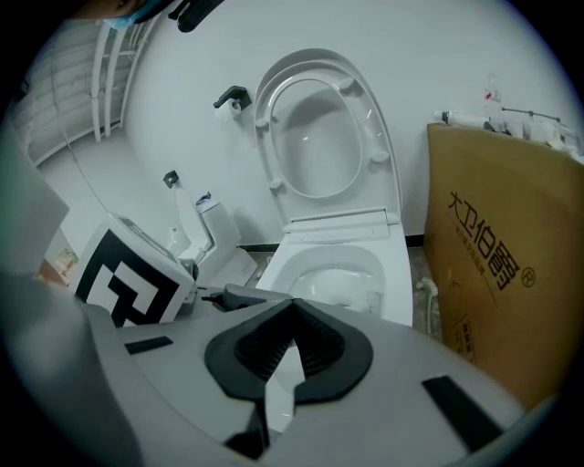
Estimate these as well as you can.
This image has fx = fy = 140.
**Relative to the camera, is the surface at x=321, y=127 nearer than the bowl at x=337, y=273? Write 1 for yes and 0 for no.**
1

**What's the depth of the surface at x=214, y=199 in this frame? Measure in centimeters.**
89 cm.

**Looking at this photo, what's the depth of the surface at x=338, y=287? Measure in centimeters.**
44 cm.

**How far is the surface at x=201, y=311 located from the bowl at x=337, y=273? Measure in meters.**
0.42 m.

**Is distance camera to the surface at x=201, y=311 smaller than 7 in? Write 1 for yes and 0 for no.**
1

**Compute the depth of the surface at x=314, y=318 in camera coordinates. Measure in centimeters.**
8 cm.

